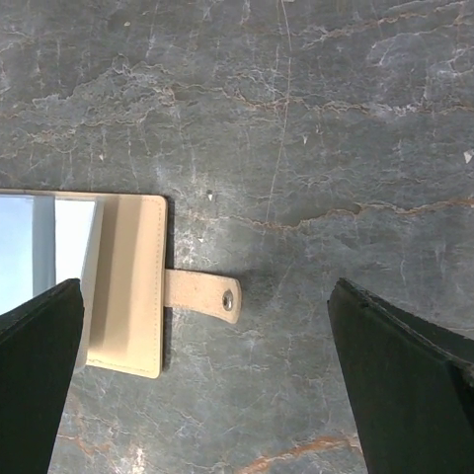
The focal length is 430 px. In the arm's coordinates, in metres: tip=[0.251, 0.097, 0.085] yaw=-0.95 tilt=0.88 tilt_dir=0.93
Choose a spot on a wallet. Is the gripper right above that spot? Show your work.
Wallet: at (137, 288)
Spot straight below the gripper: (258, 261)
Gap right in the picture ≈ -0.069 m
Gap up in the picture ≈ -0.017 m
Picture right, in the arm's axes = (cos(yaw), sin(yaw)) = (cos(-0.95), sin(-0.95)) = (0.582, -0.813)
Picture up, in the arm's axes = (-sin(yaw), cos(yaw)) = (0.813, 0.582)
Move = gap right × picture right + gap up × picture up = -0.069 × (0.582, -0.813) + (-0.017) × (0.813, 0.582) = (-0.054, 0.046) m
Goal = tip + move = (0.251, 0.097) + (-0.054, 0.046) = (0.197, 0.143) m
Distance to move = √((-0.054)² + 0.046²) = 0.071 m
Lined up (within 0.02 m)? 0.071 ≥ 0.02, so no
